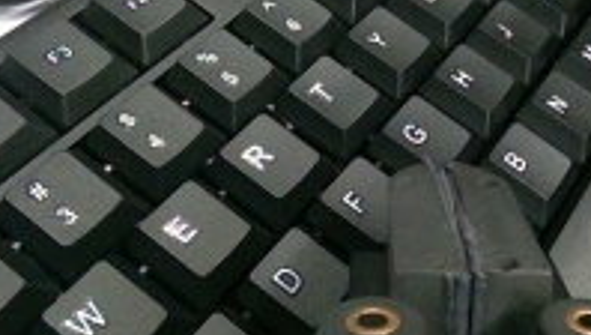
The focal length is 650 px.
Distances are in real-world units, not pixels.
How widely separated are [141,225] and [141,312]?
0.014m

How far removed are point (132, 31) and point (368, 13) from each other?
50 mm

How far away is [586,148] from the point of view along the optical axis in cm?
12.6

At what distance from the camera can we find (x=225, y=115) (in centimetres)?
12.2

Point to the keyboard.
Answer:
(246, 43)

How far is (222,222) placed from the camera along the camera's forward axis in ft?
0.358

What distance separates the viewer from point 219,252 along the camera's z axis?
4.19 inches

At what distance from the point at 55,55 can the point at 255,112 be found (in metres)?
0.037

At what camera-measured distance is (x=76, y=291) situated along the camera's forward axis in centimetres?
10.1

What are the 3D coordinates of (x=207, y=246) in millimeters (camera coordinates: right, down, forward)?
(-14, 13, 107)

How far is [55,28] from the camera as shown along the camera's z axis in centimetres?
12.6

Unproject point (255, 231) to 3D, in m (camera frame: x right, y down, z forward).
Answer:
(-0.006, 0.011, 0.110)

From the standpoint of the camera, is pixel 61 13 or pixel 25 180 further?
pixel 61 13

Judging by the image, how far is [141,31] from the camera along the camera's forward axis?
0.416 feet

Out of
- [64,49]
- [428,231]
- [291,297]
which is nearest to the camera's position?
[428,231]

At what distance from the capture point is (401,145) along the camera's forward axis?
120mm

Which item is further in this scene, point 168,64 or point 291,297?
point 168,64

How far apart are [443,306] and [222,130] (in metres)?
0.063
